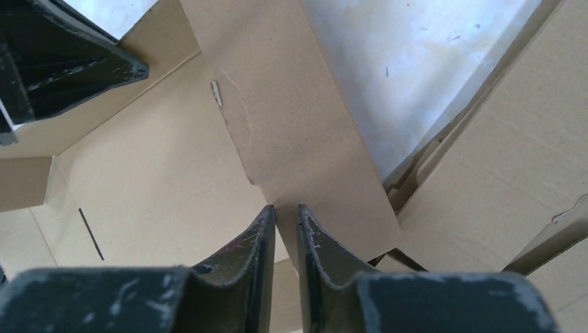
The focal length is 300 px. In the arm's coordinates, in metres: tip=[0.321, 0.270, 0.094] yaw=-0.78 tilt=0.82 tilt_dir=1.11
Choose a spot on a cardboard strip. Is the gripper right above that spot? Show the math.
Cardboard strip: at (292, 127)
Going straight down, the gripper lands at: (287, 208)
Gap right in the picture ≈ 0.002 m
Gap up in the picture ≈ 0.040 m
Picture right, in the arm's axes = (cos(yaw), sin(yaw)) = (cos(-0.78), sin(-0.78)) = (0.711, -0.703)
Picture up, in the arm's axes = (-sin(yaw), cos(yaw)) = (0.703, 0.711)
Move = gap right · picture right + gap up · picture up = 0.002 · (0.711, -0.703) + 0.040 · (0.703, 0.711) = (0.030, 0.027) m
New position = tip + move = (0.321, 0.270) + (0.030, 0.027) = (0.351, 0.297) m
Distance to move = √(0.030² + 0.027²) = 0.040 m
Lined up (within 0.02 m)? 0.040 ≥ 0.02, so no
